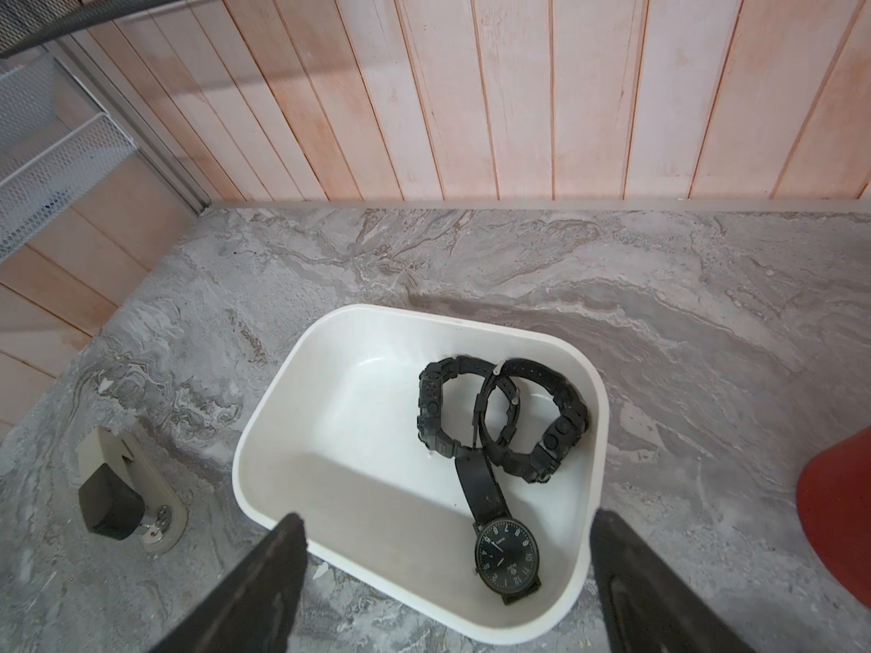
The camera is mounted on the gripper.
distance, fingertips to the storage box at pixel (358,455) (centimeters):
23.8
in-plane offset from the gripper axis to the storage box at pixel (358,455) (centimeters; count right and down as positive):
(-8.2, 14.5)
